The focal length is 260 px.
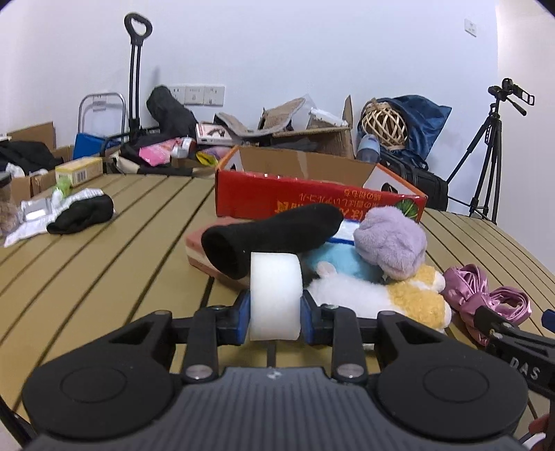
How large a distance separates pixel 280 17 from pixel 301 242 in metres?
1.089

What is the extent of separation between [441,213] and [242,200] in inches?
19.05

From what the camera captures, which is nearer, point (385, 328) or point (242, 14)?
point (385, 328)

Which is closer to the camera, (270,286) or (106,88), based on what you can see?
(270,286)

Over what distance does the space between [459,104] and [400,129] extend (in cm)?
52.0

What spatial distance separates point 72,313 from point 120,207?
24.1cm

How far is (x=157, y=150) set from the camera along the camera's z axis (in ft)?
2.211

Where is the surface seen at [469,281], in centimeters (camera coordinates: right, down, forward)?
(21.1, 5.3, 22.1)

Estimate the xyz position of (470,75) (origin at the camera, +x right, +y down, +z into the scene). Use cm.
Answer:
(100.1, -80.4, 85.3)

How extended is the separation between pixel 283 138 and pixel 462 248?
50.4 centimetres

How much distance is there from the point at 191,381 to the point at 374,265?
0.582ft

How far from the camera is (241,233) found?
0.174m

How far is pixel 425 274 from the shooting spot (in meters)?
0.194

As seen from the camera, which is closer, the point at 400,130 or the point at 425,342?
the point at 425,342

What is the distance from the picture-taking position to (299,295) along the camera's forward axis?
13.2 centimetres

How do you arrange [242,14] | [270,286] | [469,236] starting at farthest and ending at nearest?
[242,14] → [469,236] → [270,286]

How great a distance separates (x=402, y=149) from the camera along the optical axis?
87.3 cm

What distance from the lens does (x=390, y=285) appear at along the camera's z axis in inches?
7.12

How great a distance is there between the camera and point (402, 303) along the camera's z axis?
0.529ft

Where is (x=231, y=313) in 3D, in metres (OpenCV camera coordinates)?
(-0.018, 0.033, 0.100)

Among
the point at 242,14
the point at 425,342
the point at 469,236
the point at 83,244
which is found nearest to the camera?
the point at 425,342

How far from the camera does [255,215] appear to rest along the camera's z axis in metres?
0.374

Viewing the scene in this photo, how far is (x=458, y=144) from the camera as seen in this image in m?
1.029
